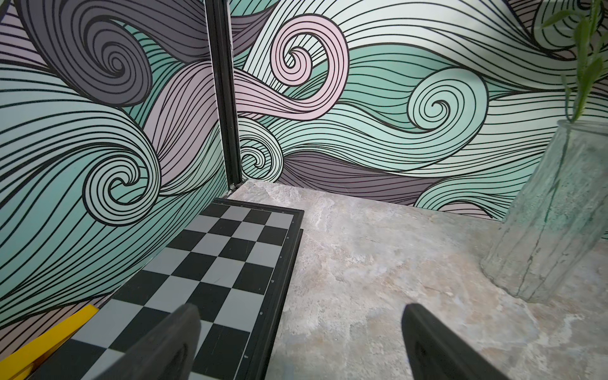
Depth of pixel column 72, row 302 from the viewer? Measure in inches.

Estimated at 10.2 in.

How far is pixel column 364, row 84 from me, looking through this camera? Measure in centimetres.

It's 43.0 cm away.

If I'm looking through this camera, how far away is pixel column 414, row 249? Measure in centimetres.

34.6 cm.

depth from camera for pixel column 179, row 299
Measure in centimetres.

It's about 21.3 cm away.

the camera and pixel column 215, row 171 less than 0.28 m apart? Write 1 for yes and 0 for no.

0

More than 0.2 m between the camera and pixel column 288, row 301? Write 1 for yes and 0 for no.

1

